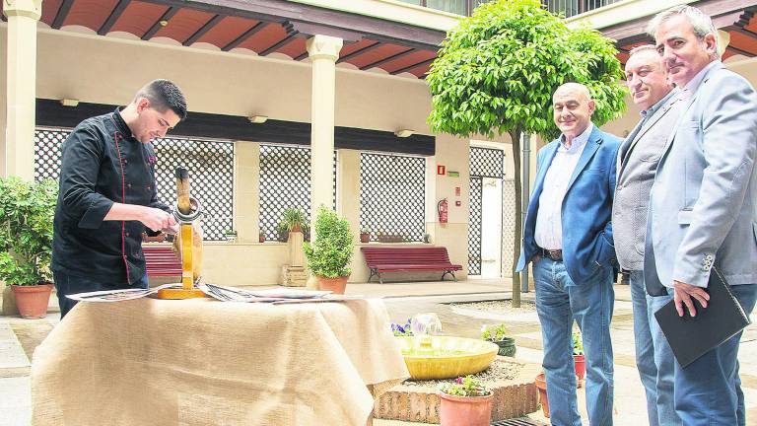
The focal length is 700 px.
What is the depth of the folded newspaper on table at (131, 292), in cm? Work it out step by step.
Edges: (66, 298), (181, 286)
Physical span ≈ 39.0 cm
Span in the image = √((181 − 66)² + (298 − 286)²) = 116 px
Depth = focal length × physical span / span in the image = 700 × 39.0 / 116 = 235.3 cm
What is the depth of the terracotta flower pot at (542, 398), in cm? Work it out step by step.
Edges: (539, 373), (544, 416)
Physical span ≈ 25.9 cm
Span in the image = √((544 − 539)² + (416 − 373)²) = 43 px
Depth = focal length × physical span / span in the image = 700 × 25.9 / 43 = 421.6 cm
